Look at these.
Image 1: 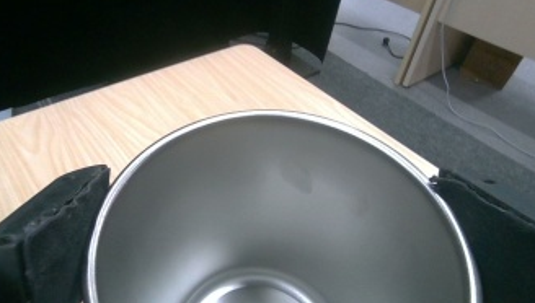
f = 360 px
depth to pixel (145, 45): 0.974 metres
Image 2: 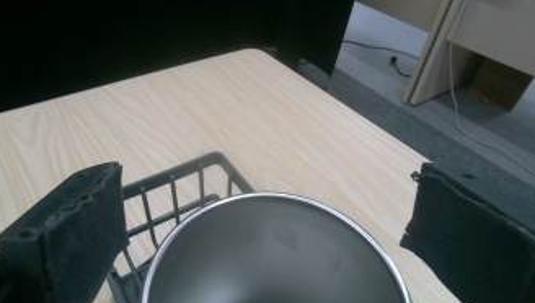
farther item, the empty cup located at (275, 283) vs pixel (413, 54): pixel (413, 54)
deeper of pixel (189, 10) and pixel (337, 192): pixel (189, 10)
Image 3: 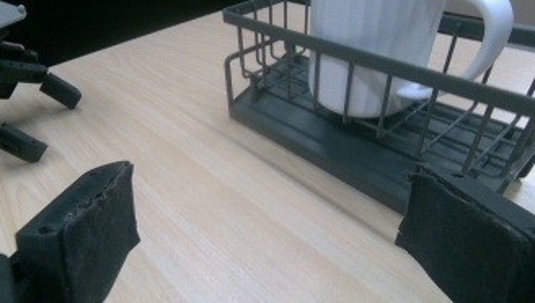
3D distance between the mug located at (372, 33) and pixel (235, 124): 0.164 metres
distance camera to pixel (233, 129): 0.337 metres
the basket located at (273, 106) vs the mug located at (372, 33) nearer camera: the mug
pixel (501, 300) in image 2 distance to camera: 0.072 metres
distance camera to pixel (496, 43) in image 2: 1.407 metres
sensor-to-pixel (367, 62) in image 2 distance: 2.029 metres
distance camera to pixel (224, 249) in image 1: 0.114 metres
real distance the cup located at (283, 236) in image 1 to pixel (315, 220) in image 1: 0.013 metres
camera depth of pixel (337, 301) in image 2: 0.148 metres
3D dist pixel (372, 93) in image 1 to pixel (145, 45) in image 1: 1.097 metres
